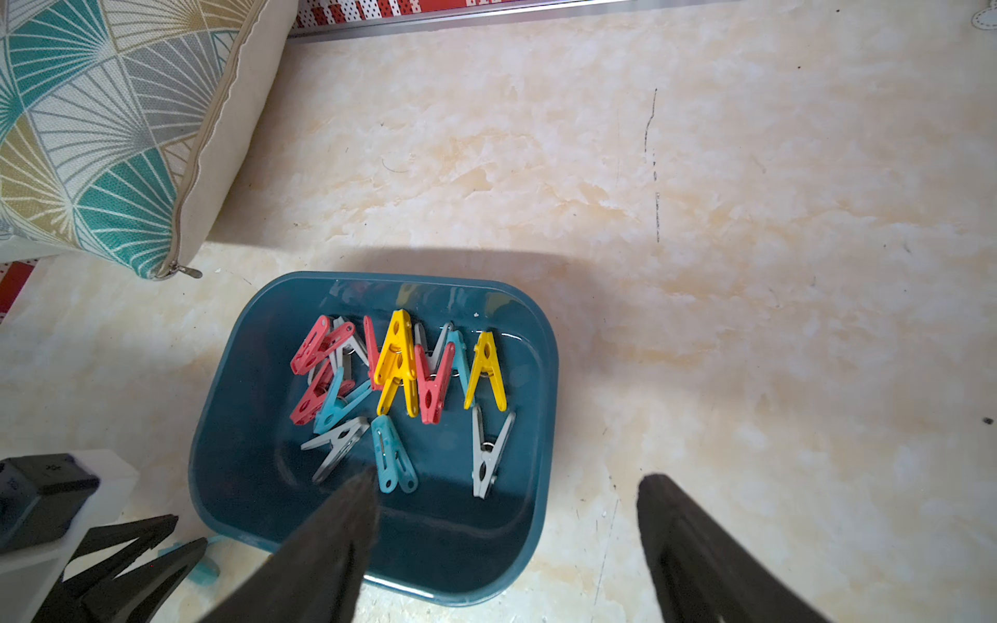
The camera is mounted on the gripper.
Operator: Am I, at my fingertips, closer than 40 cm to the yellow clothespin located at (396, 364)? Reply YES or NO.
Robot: YES
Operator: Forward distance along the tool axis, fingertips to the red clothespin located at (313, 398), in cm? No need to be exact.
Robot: 16
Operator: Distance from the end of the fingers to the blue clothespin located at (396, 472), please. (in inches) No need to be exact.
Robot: 7
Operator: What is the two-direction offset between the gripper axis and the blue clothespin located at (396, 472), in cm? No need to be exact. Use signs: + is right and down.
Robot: (-8, 12)
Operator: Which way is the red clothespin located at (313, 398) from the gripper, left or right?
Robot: left
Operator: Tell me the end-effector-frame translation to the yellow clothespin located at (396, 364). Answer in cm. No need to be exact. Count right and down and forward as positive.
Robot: (-8, 7, 16)
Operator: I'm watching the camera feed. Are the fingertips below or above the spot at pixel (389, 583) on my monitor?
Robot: above
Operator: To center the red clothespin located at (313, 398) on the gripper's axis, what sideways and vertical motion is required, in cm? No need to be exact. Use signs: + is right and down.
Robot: (-16, 10)
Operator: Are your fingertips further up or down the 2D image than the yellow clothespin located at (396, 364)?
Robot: down
